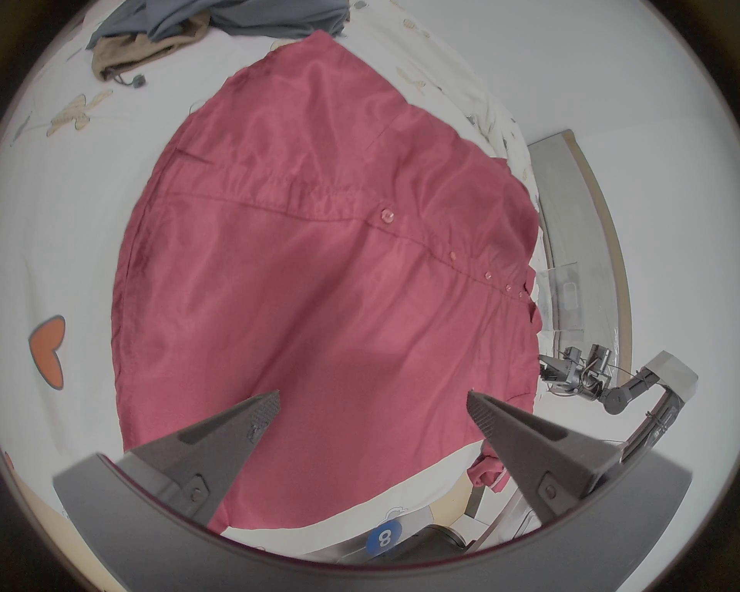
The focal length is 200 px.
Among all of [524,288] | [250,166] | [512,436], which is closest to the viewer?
[512,436]

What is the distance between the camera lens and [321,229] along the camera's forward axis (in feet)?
0.429

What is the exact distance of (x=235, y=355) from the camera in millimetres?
94

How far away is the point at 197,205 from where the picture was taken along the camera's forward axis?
88mm

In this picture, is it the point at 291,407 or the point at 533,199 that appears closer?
the point at 291,407

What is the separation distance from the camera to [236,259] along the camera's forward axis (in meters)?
0.101

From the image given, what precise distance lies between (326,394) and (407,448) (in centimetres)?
9.0

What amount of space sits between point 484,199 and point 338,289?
0.242 metres

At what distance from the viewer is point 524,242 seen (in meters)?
0.334

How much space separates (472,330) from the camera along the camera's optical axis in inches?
8.86

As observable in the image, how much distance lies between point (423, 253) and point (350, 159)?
0.336 ft

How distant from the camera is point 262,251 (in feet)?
0.359

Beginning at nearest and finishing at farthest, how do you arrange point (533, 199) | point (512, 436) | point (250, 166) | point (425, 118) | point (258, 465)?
point (512, 436) < point (258, 465) < point (250, 166) < point (425, 118) < point (533, 199)

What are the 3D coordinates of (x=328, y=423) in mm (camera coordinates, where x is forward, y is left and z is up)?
(112, 26, -80)

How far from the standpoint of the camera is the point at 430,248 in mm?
182

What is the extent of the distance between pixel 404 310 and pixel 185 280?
5.80 inches

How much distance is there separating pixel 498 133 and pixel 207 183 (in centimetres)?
73.8

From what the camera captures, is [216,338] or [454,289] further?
[454,289]

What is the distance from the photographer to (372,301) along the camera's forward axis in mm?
143

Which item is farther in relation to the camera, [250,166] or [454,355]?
[454,355]

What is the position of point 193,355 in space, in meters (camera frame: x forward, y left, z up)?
(0.081, 0.092, -0.031)

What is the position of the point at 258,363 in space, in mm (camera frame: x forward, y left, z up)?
(100, 62, -37)

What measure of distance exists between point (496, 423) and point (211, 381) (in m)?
0.136
